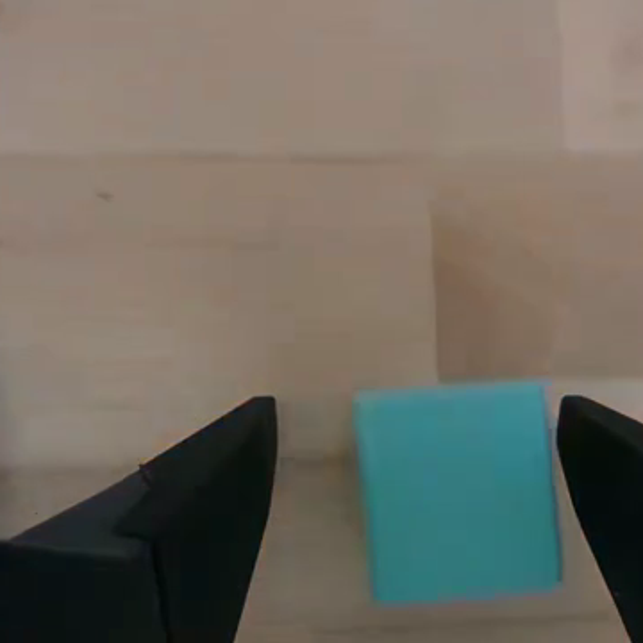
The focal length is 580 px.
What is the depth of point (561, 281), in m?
0.142
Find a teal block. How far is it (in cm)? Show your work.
Position in the image: (459, 492)
Edges: (450, 384), (469, 601)
Apparent span = sqrt((469 - 450)**2 + (601 - 384)**2) = 218 px
Actual span ~ 3.7 cm
Depth = focal length * actual span / apparent span = 580 * 3.7 / 218 = 9.8 cm
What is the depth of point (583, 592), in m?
0.135
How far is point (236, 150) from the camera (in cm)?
13.6
